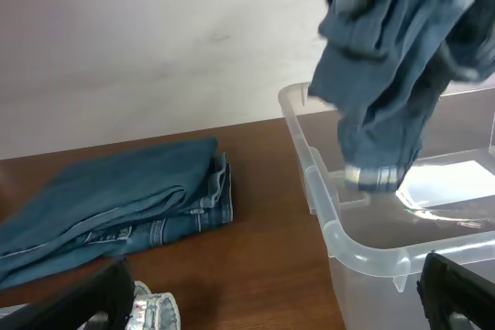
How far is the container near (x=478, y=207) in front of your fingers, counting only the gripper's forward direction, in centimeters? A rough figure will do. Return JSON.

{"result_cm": 21}

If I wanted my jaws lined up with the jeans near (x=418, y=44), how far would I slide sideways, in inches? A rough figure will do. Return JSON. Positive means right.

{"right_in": 3}

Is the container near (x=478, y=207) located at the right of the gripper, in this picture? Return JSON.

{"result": true}

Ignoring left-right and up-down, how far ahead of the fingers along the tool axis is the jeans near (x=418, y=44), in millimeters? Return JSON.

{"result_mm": 118}

